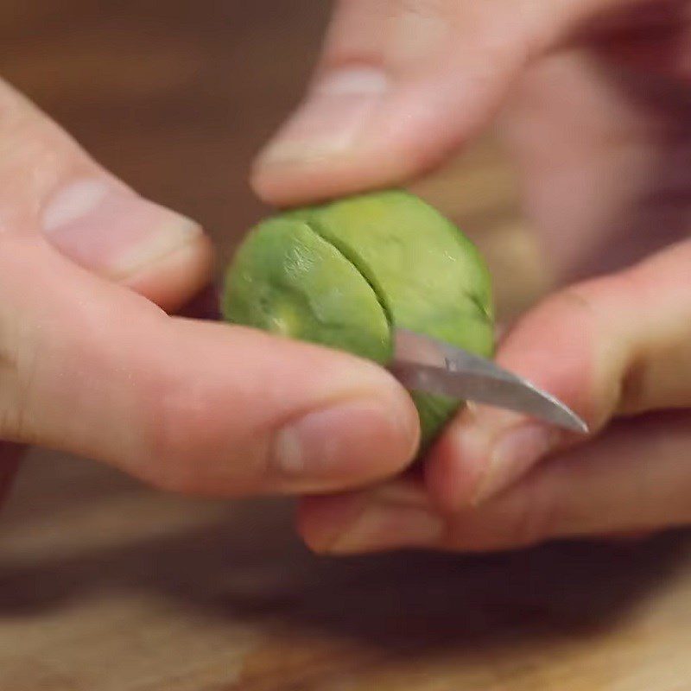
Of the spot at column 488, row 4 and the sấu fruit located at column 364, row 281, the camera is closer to the sấu fruit located at column 364, row 281.
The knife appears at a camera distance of seventeen centimetres.
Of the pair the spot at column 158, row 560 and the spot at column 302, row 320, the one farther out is the spot at column 158, row 560.
